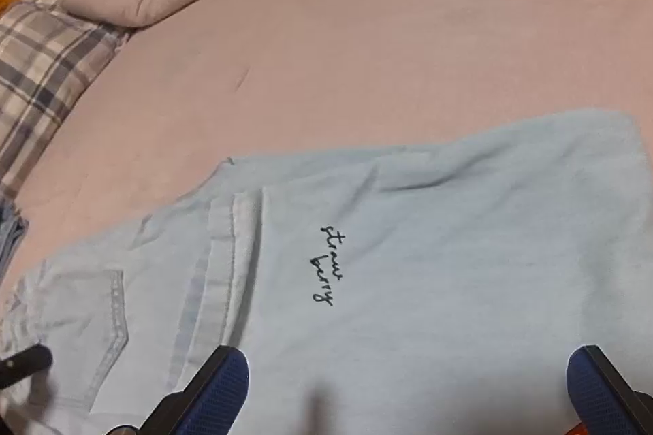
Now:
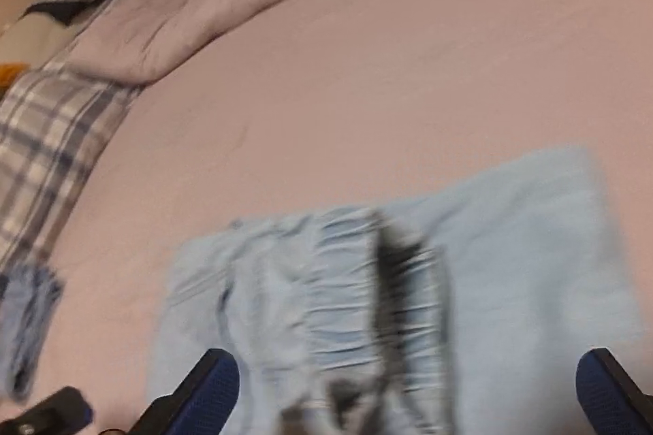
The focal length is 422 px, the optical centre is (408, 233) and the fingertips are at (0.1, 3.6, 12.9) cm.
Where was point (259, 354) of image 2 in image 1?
[249, 301]
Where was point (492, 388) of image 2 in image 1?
[528, 352]
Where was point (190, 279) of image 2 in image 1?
[172, 217]
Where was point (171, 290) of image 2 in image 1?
[148, 228]
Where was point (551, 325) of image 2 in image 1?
[597, 287]
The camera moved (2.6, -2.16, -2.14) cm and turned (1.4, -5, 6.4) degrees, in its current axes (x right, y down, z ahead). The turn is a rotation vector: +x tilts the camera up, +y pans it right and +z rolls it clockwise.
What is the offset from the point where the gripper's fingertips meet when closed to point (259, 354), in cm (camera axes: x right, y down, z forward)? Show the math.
In image 1: (249, 301)
Lens distortion: too large to triangulate
Depth by eye ≈ 18.7 cm
Right of the camera ≈ -7.1 cm
Down from the camera ≈ 5.8 cm
From the fingertips = (right, down, depth) − fingertips = (-7.1, 5.8, 18.7) − (0.1, 3.6, 12.9) = (-7.2, 2.2, 5.8) cm
Would the fingertips close on that exact spot? no
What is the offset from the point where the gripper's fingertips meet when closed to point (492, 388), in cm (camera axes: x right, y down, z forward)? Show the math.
In image 1: (528, 352)
Lens distortion: small
With the camera's turn undone = (528, 352) rotated by (-1.4, 5, -6.4) degrees = (584, 350)
Parallax in x = 584 − 492 = 92 px
Pixels from centre = 584 − 408 = 176 px
Depth = (focal length × move right − pixels from centre × move ahead) ÷ parallax = (422 × 2.6 − 176 × (-2.14)) ÷ 92 = (1097.2 − (-376.64)) ÷ 92 = 1473.84 ÷ 92 = 16.0 cm
Right of the camera ≈ 3.4 cm
Down from the camera ≈ 6.3 cm
From the fingertips = (right, down, depth) − fingertips = (3.4, 6.3, 16.0) − (0.1, 3.6, 12.9) = (3.3, 2.7, 3.1) cm
Would the fingertips close on that exact spot? no
